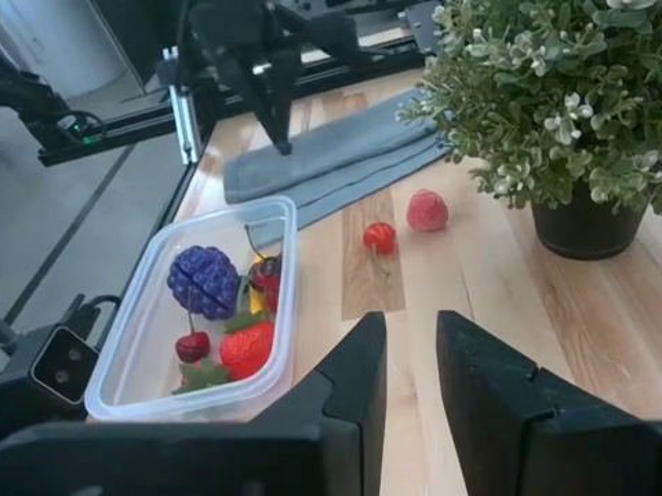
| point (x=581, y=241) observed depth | 27.7cm |
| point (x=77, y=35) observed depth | 360.4cm |
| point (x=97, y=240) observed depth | 228.4cm |
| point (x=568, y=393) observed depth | 6.2cm |
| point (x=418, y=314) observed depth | 29.8cm |
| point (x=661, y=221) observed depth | 29.1cm |
